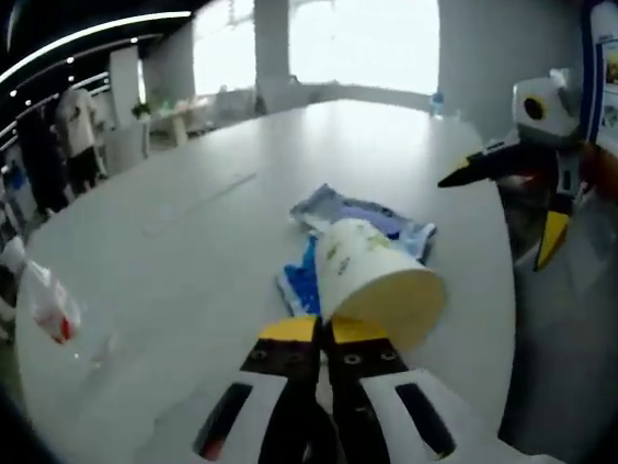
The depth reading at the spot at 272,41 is 218 cm.
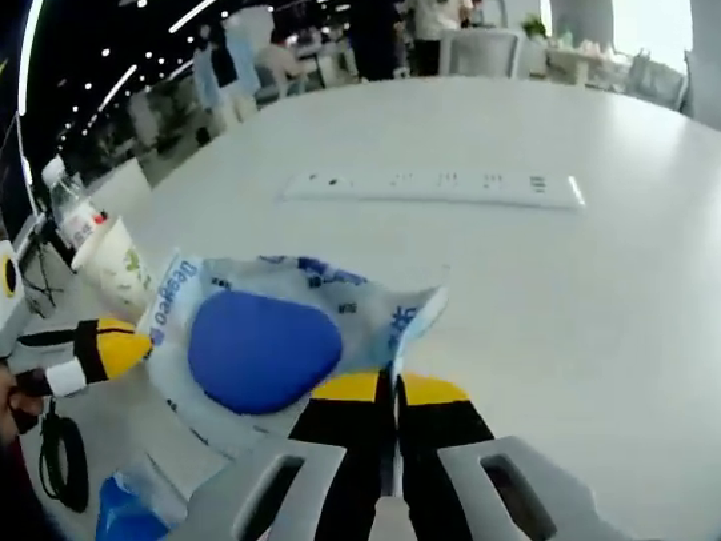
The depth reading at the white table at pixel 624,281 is 12 cm.
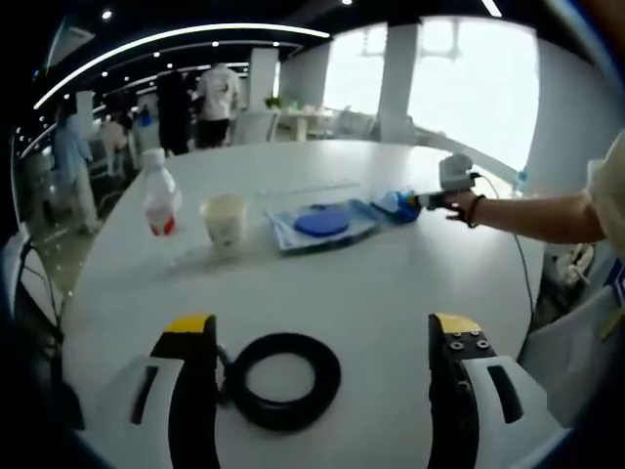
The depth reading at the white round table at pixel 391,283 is 28 cm.
